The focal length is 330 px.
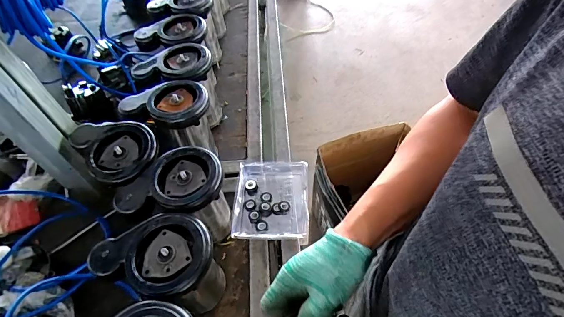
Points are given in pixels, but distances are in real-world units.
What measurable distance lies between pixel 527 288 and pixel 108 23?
1283 mm

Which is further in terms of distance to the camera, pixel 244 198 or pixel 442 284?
pixel 244 198

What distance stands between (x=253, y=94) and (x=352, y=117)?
3.598ft

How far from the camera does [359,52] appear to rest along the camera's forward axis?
223.2 cm

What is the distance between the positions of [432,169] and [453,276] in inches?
6.36

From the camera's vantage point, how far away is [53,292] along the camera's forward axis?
56.4cm

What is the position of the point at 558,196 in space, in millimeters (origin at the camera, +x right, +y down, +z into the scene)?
(154, 21, 182)

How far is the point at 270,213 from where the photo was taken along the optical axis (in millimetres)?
667

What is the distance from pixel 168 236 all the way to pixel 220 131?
0.380 meters

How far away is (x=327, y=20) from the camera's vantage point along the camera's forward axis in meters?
2.430

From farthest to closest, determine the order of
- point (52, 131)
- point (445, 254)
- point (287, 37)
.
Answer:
1. point (287, 37)
2. point (52, 131)
3. point (445, 254)

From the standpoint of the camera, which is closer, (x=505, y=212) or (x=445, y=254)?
(x=505, y=212)

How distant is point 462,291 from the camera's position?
24.2cm

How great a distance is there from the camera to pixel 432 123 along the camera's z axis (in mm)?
409

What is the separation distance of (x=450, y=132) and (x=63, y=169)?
0.651 meters

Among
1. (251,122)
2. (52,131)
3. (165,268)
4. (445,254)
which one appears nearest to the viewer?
(445,254)

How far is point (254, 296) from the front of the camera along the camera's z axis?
0.581m

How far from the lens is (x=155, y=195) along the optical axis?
19.92 inches

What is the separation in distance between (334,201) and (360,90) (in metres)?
1.077

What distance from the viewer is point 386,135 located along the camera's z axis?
4.026ft

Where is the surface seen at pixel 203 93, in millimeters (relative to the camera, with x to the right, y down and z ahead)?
(-155, -127, 644)

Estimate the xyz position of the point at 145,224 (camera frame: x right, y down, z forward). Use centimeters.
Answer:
(-19.8, 9.7, 47.8)
